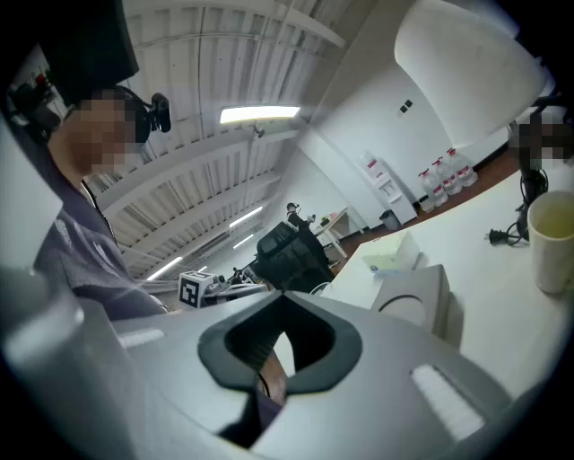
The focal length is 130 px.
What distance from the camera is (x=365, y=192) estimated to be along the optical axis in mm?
2203

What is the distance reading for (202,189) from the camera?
2.51 meters

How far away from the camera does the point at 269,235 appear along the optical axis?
108.1 cm

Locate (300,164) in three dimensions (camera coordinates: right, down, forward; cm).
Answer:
(40.0, -146.5, 316.6)

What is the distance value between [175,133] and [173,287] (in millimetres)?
4756

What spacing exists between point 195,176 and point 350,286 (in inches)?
108.11

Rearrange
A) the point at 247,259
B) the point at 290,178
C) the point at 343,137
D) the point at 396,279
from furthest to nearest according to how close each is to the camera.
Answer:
the point at 247,259 → the point at 290,178 → the point at 343,137 → the point at 396,279

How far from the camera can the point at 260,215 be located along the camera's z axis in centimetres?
498.4

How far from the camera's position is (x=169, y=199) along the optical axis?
2.04 metres

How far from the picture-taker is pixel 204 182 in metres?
2.42

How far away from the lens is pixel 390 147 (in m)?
1.62

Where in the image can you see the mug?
(552, 242)

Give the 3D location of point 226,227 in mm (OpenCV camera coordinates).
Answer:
(-1887, 113, 4180)

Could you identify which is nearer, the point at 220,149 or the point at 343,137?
the point at 220,149

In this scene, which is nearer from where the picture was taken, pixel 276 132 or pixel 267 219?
pixel 276 132

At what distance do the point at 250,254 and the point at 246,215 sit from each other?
1.57m

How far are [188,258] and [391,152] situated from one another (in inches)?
233.89

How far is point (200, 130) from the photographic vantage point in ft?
5.00
